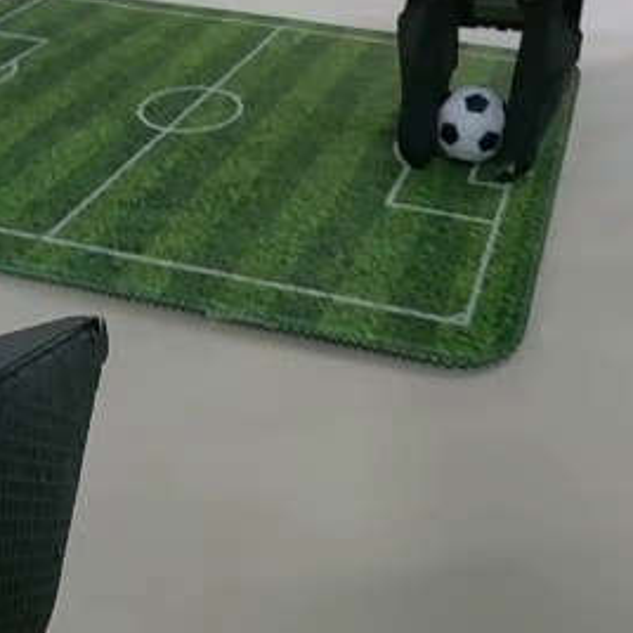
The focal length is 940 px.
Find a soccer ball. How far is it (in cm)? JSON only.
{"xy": [473, 116], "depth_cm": 26.1}
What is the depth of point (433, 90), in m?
0.262
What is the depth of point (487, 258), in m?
0.225
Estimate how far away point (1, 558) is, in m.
0.072
